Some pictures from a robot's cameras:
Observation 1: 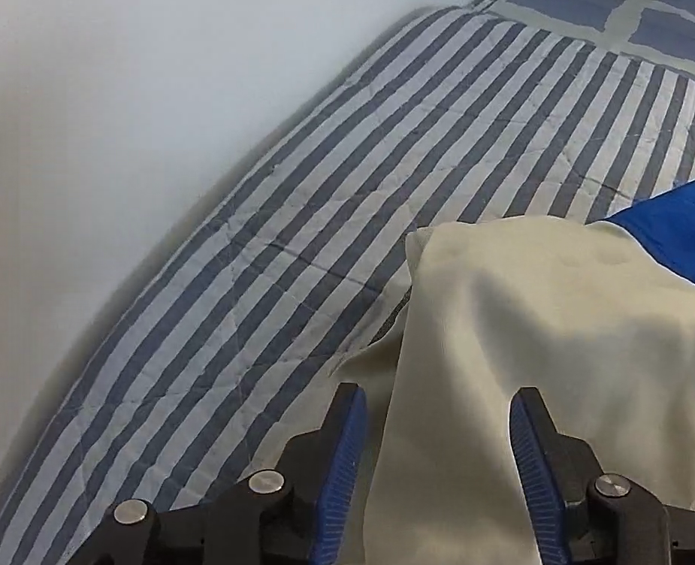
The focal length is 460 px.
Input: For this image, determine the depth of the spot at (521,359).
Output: 15.7 cm
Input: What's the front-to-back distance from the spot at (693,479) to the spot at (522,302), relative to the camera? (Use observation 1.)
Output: 5.1 cm
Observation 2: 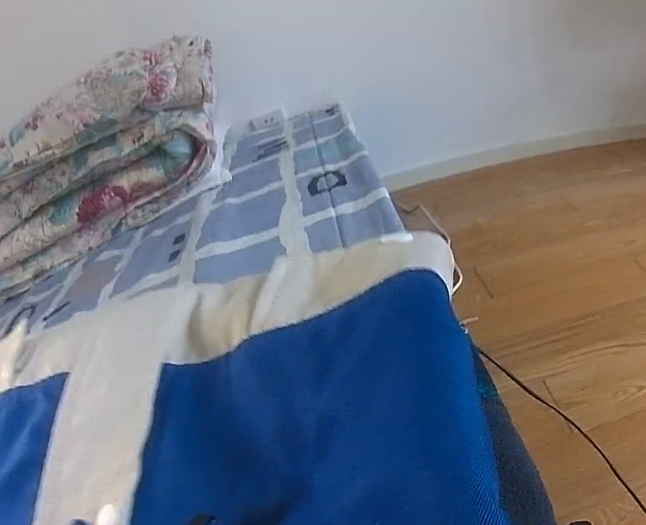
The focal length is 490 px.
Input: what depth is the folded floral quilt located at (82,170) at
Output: 86.0 cm
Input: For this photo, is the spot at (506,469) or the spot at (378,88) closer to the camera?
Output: the spot at (506,469)
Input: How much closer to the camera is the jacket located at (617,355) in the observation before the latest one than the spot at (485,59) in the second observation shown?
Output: 123.4 cm
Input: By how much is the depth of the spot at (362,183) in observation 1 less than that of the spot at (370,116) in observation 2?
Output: 115.3 cm
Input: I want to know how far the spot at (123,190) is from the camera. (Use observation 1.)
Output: 26.4 cm
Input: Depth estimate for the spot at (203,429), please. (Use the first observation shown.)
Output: 21.8 cm
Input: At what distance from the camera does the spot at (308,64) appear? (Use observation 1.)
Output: 33.5 cm
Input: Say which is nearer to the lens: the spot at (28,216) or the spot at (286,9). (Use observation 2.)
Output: the spot at (28,216)
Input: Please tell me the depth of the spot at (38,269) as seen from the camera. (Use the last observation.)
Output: 93.0 cm
